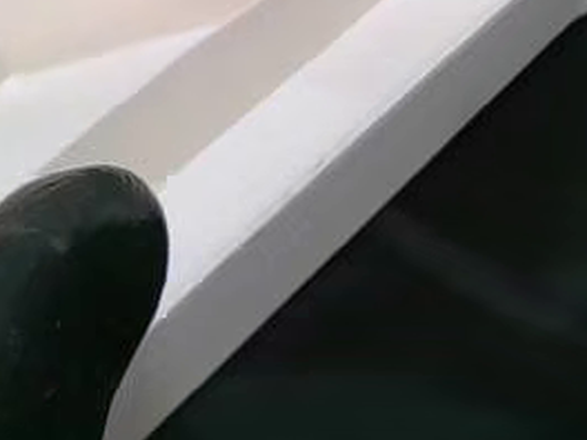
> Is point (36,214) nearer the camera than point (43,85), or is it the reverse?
point (36,214)
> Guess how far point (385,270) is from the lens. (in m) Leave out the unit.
0.215
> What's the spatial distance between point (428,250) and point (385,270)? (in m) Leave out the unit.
0.011
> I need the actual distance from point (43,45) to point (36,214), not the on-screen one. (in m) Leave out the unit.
0.174
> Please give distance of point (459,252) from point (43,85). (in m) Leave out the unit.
0.115
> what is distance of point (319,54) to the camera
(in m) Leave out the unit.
0.231
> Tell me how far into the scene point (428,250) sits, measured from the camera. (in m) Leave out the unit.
0.217
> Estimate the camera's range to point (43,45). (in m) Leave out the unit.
0.241
